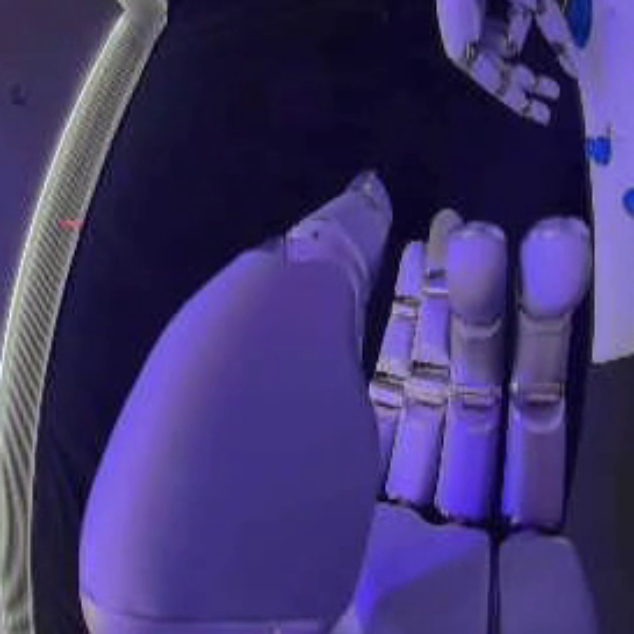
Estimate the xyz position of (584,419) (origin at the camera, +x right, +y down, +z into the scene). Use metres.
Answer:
(0.244, 0.076, 0.220)

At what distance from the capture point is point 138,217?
1119 millimetres

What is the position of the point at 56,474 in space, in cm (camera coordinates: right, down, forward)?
(-121.5, 59.3, 110.4)

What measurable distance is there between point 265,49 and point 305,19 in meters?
0.170

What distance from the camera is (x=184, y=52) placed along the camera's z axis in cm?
121.7

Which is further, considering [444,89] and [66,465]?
[66,465]

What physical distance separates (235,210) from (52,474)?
134.7 cm

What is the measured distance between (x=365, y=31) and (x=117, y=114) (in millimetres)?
1343

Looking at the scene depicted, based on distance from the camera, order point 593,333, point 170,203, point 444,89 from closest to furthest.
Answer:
point 593,333, point 444,89, point 170,203

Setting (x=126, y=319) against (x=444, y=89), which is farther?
(x=126, y=319)

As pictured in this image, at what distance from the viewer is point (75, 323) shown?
3.965 ft

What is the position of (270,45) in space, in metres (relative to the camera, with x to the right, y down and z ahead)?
(-0.174, -0.800, 0.988)

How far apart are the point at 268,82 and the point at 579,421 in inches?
43.56

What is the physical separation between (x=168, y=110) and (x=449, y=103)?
113.3 cm

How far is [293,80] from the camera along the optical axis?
91.5 cm

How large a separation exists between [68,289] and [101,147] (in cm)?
60.8

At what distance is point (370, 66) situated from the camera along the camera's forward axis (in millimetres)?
812

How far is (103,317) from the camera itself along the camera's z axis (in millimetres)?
1117

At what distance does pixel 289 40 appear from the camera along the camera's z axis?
958 millimetres

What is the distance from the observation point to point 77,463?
1076mm

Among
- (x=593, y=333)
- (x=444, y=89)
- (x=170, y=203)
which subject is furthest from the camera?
(x=170, y=203)

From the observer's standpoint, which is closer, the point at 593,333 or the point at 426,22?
the point at 593,333

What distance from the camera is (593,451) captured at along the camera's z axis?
0.691 feet
